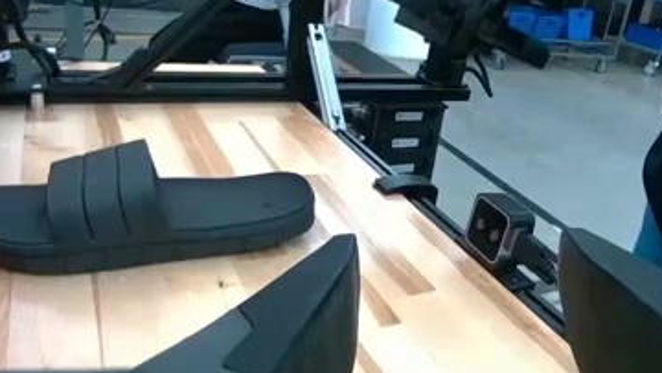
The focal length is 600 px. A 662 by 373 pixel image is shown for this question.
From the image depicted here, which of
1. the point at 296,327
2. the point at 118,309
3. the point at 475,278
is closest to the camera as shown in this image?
the point at 296,327

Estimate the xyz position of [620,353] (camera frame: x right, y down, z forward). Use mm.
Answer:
(40, 23, 79)

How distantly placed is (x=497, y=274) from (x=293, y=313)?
41.3cm

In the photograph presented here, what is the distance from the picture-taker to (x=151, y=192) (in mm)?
420

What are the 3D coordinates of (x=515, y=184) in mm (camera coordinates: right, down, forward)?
(925, -9, 2892)

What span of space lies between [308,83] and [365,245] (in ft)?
1.290

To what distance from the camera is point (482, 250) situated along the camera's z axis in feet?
1.548

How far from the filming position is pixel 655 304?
0.233 ft

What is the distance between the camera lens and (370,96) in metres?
0.881

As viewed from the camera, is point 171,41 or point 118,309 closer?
point 118,309

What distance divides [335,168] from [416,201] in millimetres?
102

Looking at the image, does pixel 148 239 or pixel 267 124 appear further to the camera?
pixel 267 124

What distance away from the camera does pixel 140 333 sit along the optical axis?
37.2cm

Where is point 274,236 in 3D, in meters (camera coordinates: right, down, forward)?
(-0.040, 0.037, 0.457)

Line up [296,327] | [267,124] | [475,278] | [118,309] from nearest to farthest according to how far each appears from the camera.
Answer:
[296,327] → [118,309] → [475,278] → [267,124]

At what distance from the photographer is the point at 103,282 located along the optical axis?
0.414 metres

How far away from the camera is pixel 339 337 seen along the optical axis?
87 millimetres

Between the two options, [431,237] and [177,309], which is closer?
[177,309]

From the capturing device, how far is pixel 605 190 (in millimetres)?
2940

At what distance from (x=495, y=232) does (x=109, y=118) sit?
17.90 inches

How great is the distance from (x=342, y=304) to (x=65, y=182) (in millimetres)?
390

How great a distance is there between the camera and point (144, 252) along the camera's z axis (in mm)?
425

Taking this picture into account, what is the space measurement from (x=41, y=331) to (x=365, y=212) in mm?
271
